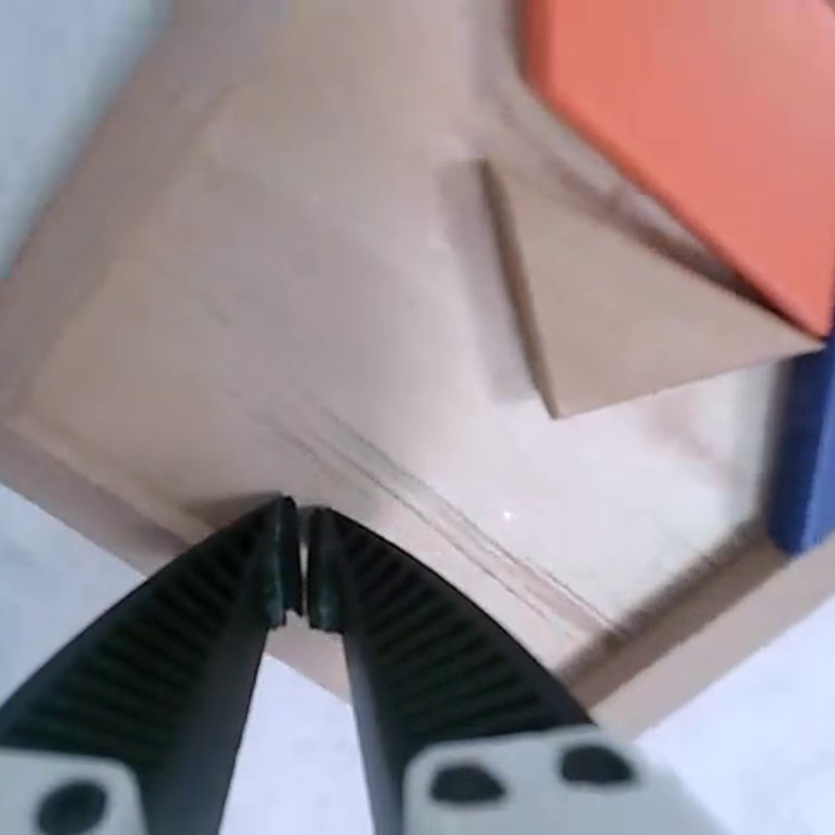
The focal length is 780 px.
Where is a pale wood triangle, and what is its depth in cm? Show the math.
Position in the image: (621, 322)
Opposite edges: (573, 414), (658, 254)
Apparent size = sqrt((658 - 573)**2 + (414 - 254)**2) = 181 px
True size ~ 2.5 cm
Depth = focal length * true size / apparent size = 780 * 2.5 / 181 = 10.8 cm
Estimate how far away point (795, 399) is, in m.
0.118
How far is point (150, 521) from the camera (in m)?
0.130
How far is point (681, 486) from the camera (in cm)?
12.6
